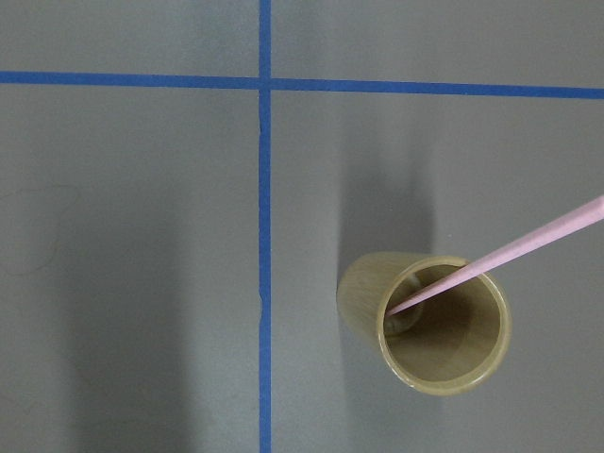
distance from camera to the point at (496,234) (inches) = 15.7
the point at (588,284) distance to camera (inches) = 16.0
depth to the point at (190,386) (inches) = 14.5
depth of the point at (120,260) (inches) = 14.4
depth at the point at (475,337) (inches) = 11.4
